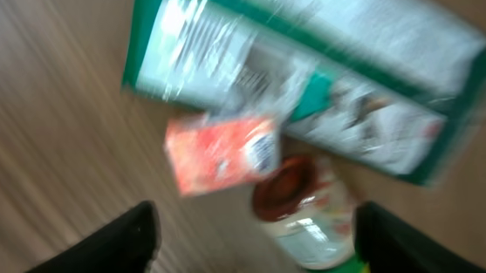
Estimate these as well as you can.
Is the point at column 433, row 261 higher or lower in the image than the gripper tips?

lower

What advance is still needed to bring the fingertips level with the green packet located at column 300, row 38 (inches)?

~5.2 inches

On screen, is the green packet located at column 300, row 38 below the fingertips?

no

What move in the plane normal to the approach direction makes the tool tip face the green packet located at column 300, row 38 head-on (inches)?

right by 1.1 inches, up by 1.3 inches

